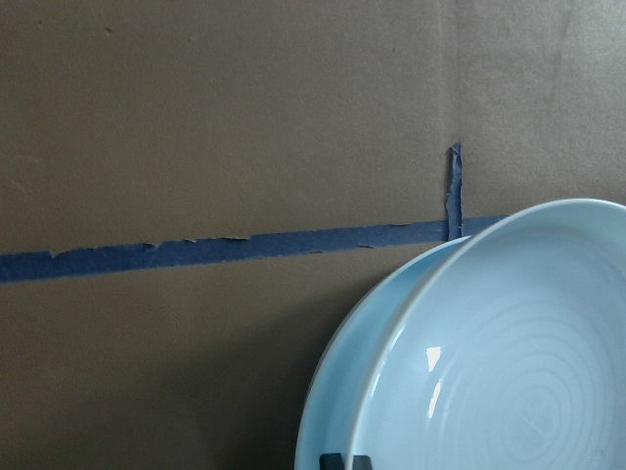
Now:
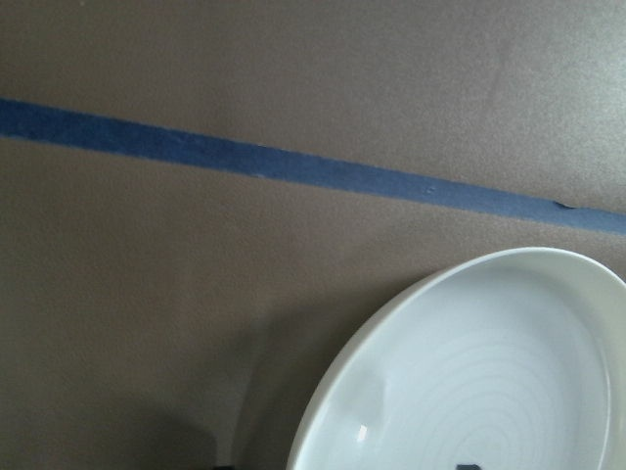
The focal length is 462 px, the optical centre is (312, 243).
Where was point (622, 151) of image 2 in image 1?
out of view
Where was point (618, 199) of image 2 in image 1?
out of view
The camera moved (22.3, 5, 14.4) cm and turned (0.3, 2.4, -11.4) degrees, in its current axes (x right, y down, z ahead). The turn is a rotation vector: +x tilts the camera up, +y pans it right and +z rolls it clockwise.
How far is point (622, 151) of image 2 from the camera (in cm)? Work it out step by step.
Match in image 1: out of view, so can't triangulate
Depth by eye: about 22.8 cm
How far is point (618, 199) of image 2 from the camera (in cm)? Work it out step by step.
Match in image 1: out of view, so can't triangulate
Depth by eye: about 23.1 cm
